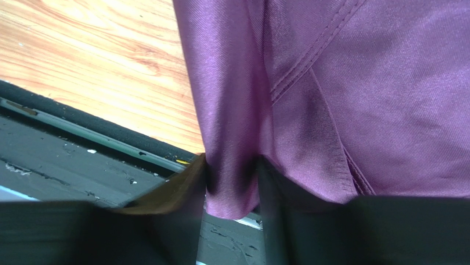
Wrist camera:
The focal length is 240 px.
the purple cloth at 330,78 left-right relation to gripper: Right
